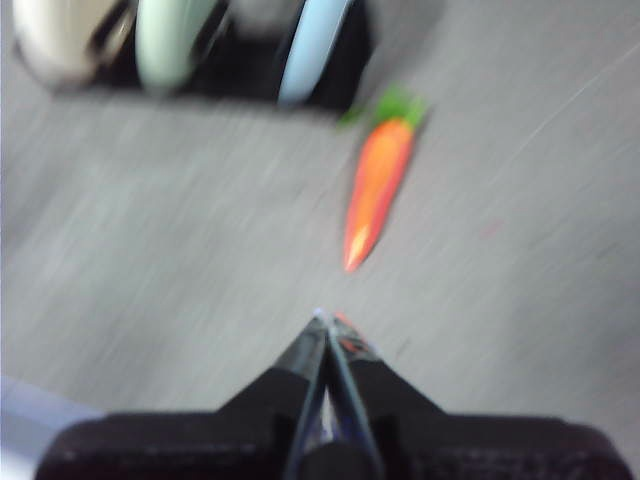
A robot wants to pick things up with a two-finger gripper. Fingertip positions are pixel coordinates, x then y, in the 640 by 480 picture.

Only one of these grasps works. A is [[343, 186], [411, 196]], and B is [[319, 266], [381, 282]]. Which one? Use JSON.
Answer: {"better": "A", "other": "misses"}

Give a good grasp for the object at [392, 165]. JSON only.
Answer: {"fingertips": [[348, 181], [407, 191]]}

